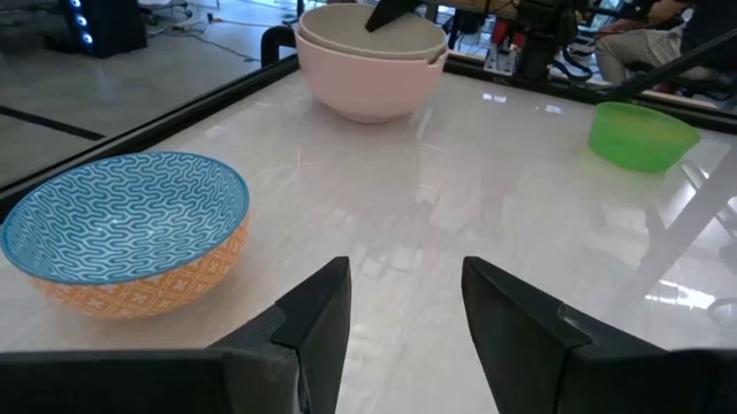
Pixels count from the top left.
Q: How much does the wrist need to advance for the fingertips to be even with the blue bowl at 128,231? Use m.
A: About 0.13 metres
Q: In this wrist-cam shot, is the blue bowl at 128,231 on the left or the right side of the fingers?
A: Left
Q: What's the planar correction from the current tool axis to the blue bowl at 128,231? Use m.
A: Left 0.17 metres, down 0.04 metres
